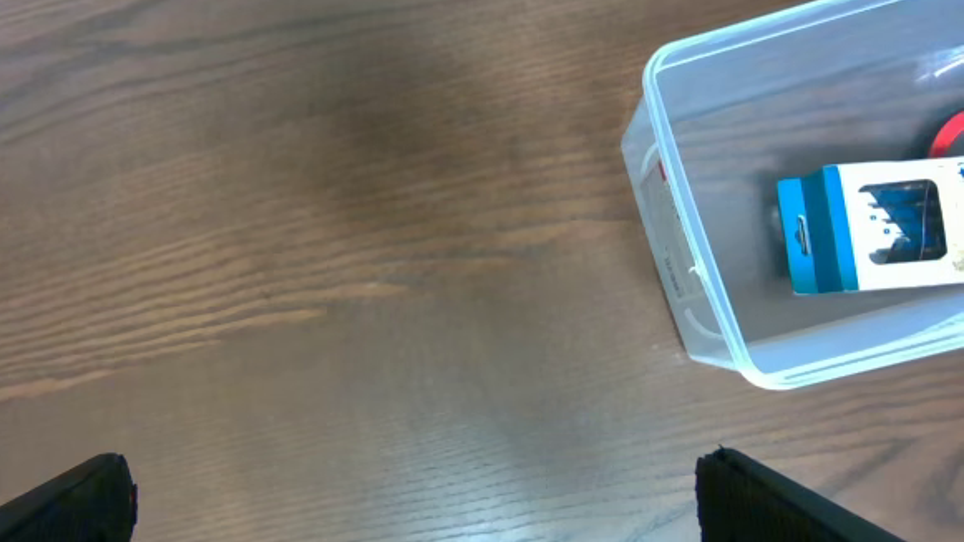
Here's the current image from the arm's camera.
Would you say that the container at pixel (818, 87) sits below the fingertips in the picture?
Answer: No.
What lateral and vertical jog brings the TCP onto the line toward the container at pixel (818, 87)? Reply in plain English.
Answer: Getting the TCP in line with the container takes 266 millimeters right and 35 millimeters up.
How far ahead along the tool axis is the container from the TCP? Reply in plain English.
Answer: The container lies ahead of the gripper tips, along the gripper axis, by 325 millimeters.
